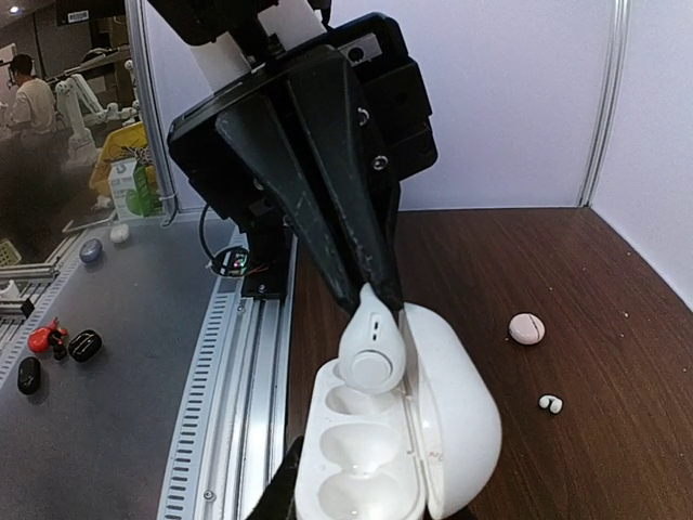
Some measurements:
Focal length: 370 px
> Is the surface at (x=277, y=83) in excess of 21 centimeters from the lens?
No.
> The surface at (x=547, y=17) and the surface at (x=172, y=16): which of them is farther from the lens?
The surface at (x=547, y=17).
> Identify whichever of the surface at (x=494, y=111) and the surface at (x=410, y=405) lies farther from the camera.
The surface at (x=494, y=111).
> How long would a straight line from the surface at (x=80, y=77) to the surface at (x=172, y=16) be?
131.7 centimeters.
> Report the point-to-point distance between the surface at (x=410, y=405) and the surface at (x=345, y=208).
5.0 centimeters.
> Which is farther from the spot the photo was taken from, the surface at (x=80, y=77) or the surface at (x=345, y=208)?
The surface at (x=80, y=77).
